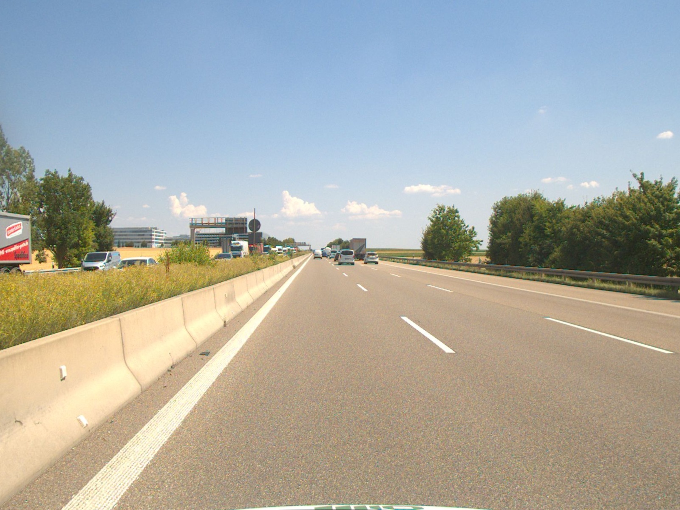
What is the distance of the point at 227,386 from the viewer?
800 centimetres

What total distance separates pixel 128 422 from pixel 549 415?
13.0ft

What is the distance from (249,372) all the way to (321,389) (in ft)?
4.69

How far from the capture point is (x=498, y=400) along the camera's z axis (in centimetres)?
727

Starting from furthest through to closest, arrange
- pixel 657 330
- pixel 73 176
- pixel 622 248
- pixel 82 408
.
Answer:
1. pixel 73 176
2. pixel 622 248
3. pixel 657 330
4. pixel 82 408

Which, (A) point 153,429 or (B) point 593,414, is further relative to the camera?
(B) point 593,414

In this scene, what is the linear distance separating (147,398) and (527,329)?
948 cm

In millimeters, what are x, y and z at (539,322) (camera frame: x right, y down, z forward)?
(4599, 1487, 15903)

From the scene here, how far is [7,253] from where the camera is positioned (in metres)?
32.1

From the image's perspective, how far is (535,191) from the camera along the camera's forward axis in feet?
177

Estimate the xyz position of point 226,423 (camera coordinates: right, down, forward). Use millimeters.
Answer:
(-1035, 1468, 6256)

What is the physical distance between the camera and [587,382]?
8435 mm

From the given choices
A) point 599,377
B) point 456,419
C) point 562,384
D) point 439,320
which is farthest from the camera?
point 439,320

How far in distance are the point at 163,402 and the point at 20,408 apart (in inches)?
94.4

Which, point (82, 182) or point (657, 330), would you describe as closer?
point (657, 330)

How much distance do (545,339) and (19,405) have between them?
33.0 ft

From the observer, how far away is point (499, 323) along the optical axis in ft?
51.3

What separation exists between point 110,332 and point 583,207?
4023 centimetres

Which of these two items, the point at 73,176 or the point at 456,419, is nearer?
the point at 456,419

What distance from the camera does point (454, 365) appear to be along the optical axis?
9.67 m

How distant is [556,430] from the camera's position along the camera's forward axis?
6.18 m

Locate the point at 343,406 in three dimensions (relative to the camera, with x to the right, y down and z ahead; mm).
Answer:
(38, 1483, 7047)

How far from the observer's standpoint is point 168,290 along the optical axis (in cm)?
1130
